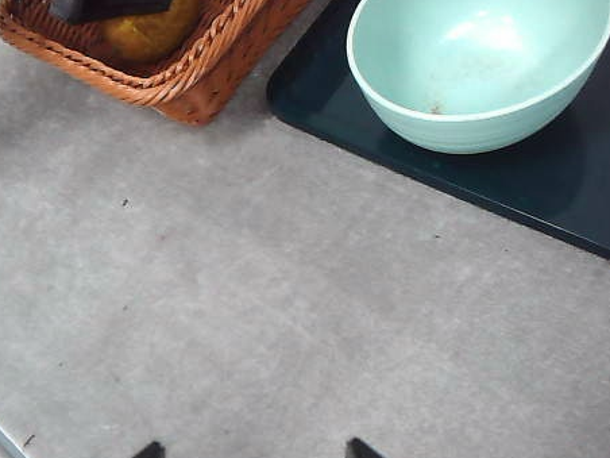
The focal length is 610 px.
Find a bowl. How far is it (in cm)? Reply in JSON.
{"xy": [479, 60], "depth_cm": 34.5}
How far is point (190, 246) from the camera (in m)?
0.365
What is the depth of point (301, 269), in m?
0.334
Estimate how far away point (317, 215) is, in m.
0.345
